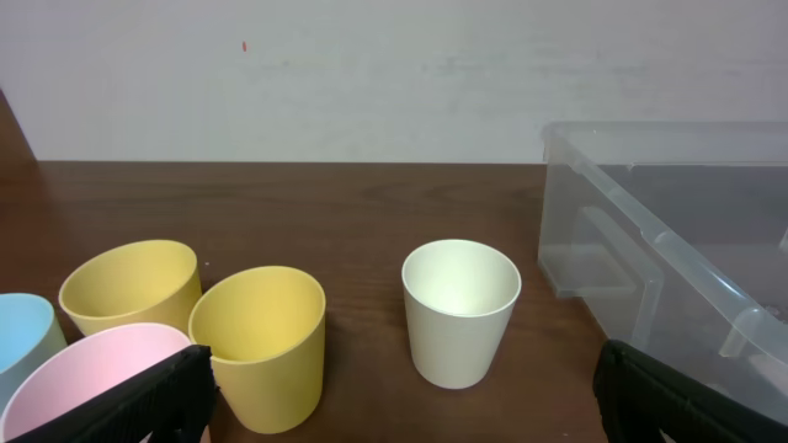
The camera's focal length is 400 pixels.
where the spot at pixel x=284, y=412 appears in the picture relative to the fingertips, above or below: Below.
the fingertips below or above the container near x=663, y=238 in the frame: Below.
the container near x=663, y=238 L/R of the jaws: Right.
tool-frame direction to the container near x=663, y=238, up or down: Down.
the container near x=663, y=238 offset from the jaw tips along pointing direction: 11.3 cm.
